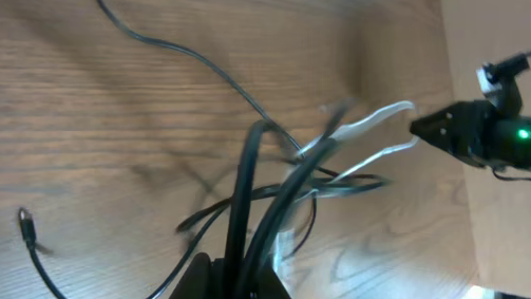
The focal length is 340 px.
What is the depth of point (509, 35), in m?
0.748
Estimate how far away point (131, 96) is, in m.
0.348
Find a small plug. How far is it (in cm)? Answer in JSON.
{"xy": [25, 222], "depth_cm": 28.4}
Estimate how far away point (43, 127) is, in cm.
29.7
